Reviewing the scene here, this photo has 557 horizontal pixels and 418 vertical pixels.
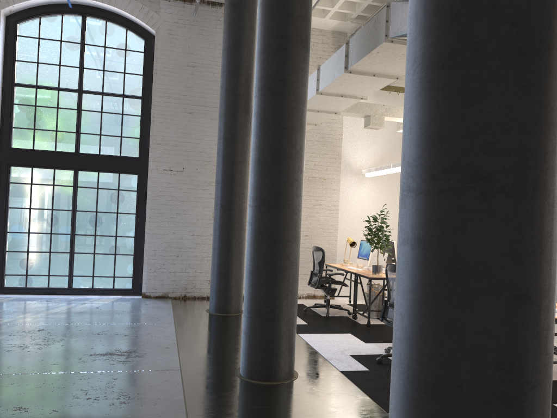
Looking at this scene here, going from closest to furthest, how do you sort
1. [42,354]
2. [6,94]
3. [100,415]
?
1. [100,415]
2. [42,354]
3. [6,94]

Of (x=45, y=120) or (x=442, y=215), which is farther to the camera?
(x=45, y=120)

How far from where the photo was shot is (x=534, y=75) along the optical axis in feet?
4.84

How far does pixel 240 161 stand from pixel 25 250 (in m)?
4.15

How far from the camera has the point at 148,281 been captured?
8.56m

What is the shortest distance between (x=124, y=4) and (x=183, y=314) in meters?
5.46

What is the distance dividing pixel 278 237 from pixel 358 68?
5.93ft

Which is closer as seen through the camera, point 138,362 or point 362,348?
point 138,362

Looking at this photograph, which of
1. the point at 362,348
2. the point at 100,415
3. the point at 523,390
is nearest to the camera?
the point at 523,390

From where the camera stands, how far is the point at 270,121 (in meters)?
4.48

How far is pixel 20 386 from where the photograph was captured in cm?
407

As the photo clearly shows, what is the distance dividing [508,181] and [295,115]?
10.5 feet

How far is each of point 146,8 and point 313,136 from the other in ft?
12.3

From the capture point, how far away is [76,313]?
699 centimetres

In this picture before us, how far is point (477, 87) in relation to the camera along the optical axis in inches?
58.7

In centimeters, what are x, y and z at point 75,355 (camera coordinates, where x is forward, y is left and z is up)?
(499, 210, -144)

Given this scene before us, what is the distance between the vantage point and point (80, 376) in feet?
14.4

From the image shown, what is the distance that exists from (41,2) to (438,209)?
8888 mm

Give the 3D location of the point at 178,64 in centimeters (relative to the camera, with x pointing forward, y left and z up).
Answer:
(866, 179, 273)

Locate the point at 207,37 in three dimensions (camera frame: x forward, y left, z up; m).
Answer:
(8.78, 1.29, 3.25)

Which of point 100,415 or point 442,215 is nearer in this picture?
point 442,215

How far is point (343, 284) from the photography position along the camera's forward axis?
304 inches

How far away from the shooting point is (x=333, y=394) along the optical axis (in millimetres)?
4222
